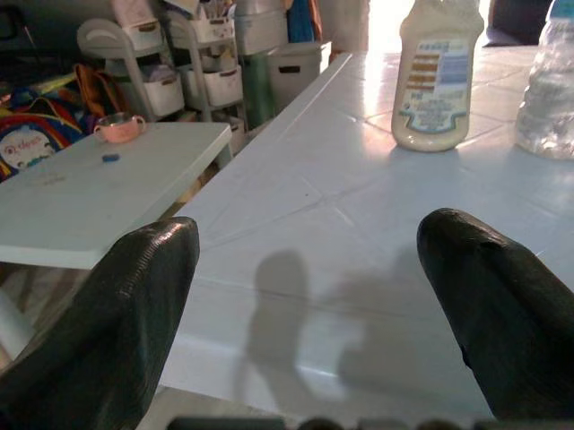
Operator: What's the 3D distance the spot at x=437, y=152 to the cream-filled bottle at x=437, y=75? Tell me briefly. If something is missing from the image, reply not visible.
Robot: 6 cm
